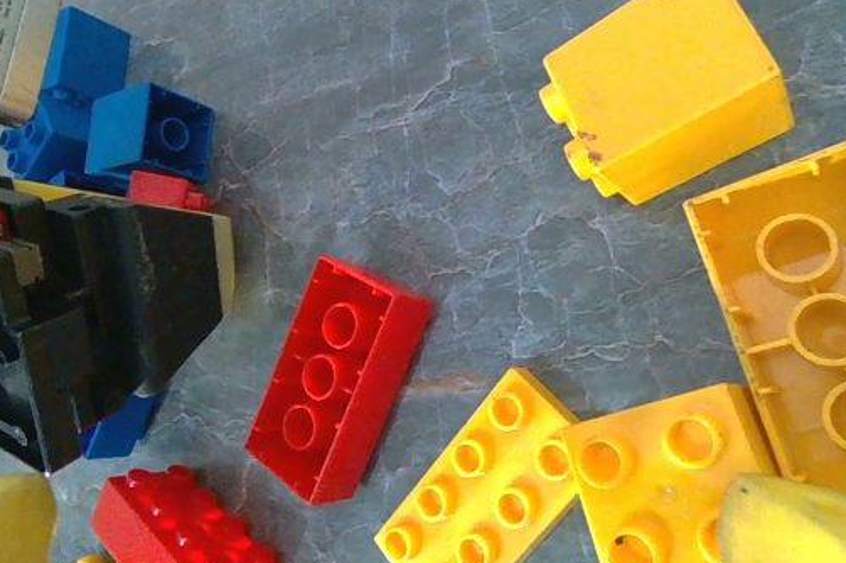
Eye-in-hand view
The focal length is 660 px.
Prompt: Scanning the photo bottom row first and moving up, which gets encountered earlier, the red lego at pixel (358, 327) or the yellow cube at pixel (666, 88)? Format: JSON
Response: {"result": "the red lego"}

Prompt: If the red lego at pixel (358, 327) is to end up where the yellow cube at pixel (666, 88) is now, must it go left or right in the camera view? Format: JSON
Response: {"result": "right"}

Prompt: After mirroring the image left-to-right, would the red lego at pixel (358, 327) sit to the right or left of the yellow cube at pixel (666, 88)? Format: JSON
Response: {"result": "right"}

